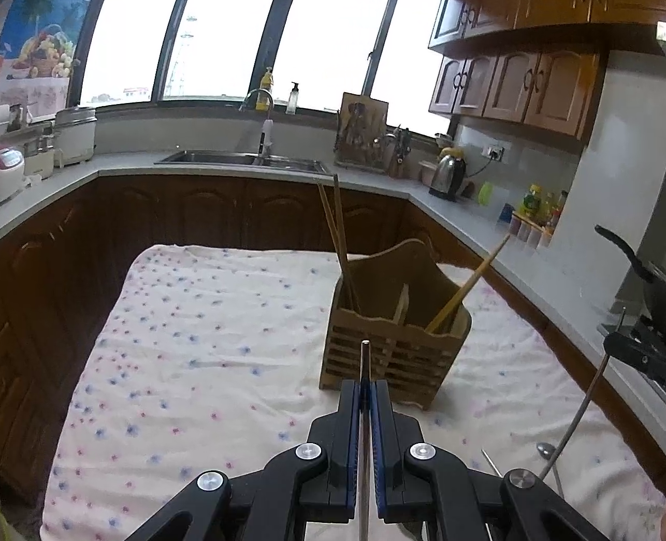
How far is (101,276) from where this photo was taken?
1.247m

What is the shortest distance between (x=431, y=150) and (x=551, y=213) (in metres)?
0.999

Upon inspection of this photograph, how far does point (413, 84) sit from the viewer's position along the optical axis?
182.3 cm

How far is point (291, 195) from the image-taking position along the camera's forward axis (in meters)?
1.326

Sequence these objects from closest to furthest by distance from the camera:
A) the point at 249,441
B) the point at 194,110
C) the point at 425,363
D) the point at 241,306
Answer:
the point at 249,441 → the point at 425,363 → the point at 241,306 → the point at 194,110

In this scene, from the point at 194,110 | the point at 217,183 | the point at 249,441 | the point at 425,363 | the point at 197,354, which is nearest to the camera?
the point at 249,441

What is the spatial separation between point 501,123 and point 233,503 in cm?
164.2

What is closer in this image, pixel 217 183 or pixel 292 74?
pixel 217 183

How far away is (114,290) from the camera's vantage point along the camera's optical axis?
130.1 cm

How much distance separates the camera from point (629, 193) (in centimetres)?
62.8

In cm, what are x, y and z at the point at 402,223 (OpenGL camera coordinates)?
(31.7, 22.0, -146.1)

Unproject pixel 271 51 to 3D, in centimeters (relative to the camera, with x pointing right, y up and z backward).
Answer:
(-40.0, 132.5, -157.5)

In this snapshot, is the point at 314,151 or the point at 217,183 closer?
the point at 217,183

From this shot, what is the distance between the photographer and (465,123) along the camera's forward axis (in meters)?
1.903

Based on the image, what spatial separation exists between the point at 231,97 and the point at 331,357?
183.1 cm

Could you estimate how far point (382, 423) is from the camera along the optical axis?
0.086 meters

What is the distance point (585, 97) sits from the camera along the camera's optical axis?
71.1 cm

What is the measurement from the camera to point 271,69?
61.24 inches

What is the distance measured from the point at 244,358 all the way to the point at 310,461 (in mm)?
345

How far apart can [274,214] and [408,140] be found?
0.870 metres

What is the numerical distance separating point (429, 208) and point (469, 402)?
965mm

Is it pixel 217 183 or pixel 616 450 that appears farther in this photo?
pixel 217 183

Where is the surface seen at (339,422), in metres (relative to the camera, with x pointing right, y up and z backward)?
(0.001, -0.045, -0.089)
